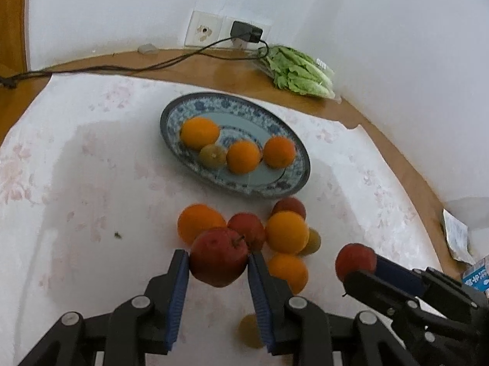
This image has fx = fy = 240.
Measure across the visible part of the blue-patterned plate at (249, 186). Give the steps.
Real size ≈ 17.3 cm
Opposite edges: (161, 113), (309, 176)
Size in the image = √((309 - 161)² + (176 - 113)²) = 161 px
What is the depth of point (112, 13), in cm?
29.3
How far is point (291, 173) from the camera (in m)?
0.255
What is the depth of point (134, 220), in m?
0.174
